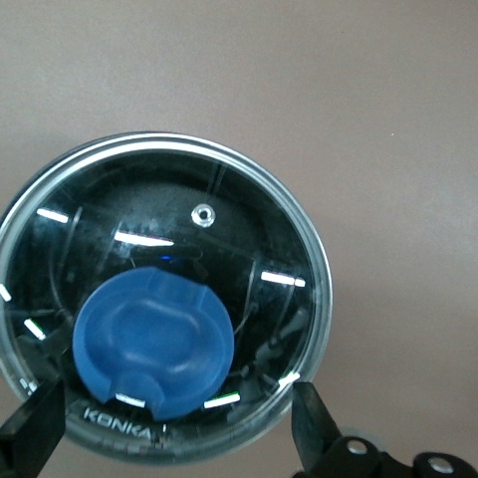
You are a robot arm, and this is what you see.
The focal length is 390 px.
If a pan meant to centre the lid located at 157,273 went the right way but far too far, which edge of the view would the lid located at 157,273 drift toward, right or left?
right
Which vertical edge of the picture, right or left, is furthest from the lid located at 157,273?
right
